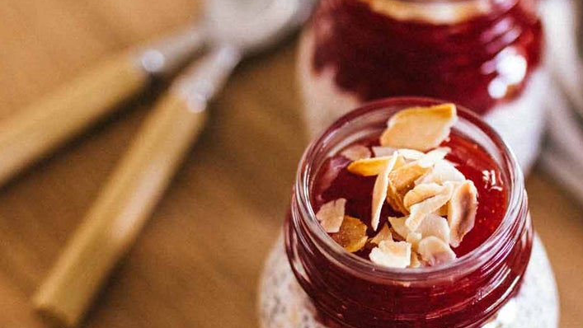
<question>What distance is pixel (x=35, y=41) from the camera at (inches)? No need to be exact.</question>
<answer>~19 inches</answer>
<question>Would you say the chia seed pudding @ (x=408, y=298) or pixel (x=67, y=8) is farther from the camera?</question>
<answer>pixel (x=67, y=8)</answer>
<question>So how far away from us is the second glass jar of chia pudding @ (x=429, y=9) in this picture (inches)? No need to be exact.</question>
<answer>~16 inches</answer>
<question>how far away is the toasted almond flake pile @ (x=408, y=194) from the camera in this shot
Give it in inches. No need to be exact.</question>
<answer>~14 inches</answer>
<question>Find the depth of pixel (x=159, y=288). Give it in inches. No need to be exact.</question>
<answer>~17 inches</answer>
